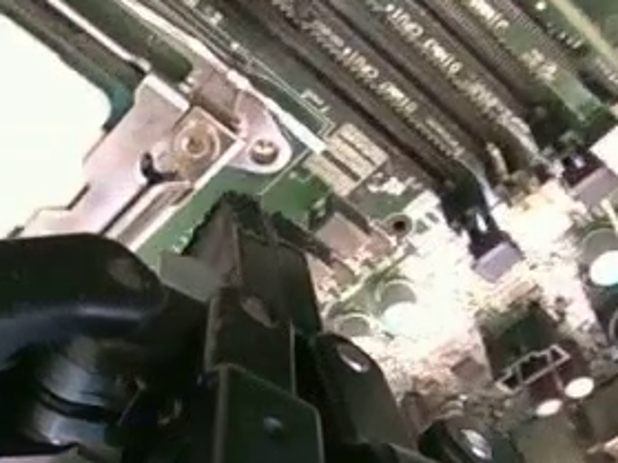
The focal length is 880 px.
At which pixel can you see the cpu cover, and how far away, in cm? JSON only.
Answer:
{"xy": [149, 167], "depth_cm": 16.4}

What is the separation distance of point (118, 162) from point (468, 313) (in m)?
0.083

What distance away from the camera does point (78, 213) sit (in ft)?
0.549

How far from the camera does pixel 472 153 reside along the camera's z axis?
0.167 meters

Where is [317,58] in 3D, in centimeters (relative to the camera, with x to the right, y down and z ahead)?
(0.1, -3.0, 15.7)

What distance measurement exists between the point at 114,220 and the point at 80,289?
71 millimetres

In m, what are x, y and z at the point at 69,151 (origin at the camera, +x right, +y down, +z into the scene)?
(-0.044, -0.015, 0.158)

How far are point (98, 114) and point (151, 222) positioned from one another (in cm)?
2.7

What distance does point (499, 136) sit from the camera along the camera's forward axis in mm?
165

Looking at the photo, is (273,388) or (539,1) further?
(539,1)

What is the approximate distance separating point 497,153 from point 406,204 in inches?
0.83

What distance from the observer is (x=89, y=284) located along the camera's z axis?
102 mm

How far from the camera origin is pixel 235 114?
0.162 m

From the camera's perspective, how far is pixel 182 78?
157 mm

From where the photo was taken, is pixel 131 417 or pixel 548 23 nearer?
pixel 131 417

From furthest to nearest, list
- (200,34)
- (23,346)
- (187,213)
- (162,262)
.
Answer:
(187,213)
(200,34)
(162,262)
(23,346)

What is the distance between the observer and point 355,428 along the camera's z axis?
0.107 metres

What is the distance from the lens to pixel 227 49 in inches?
6.10
